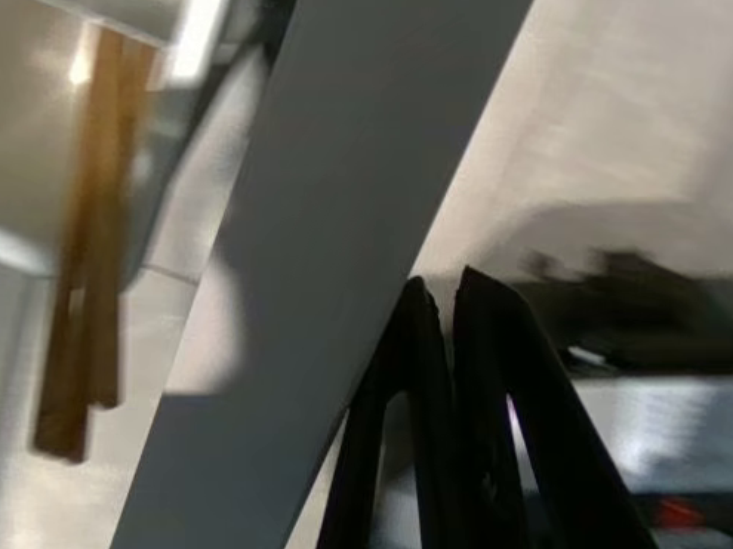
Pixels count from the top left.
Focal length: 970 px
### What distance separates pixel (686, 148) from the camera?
834 mm

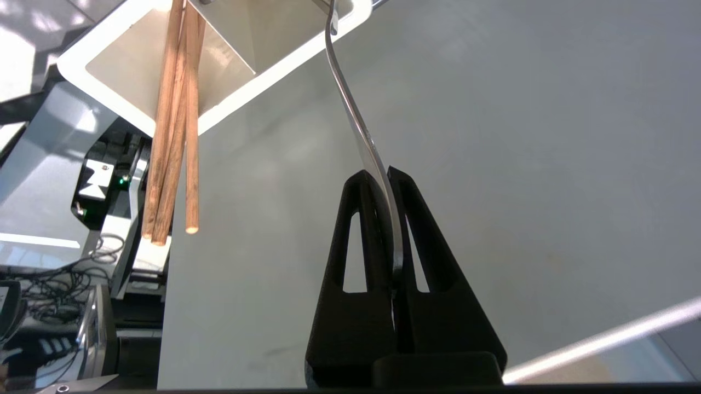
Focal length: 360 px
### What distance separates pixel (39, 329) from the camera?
1168 mm

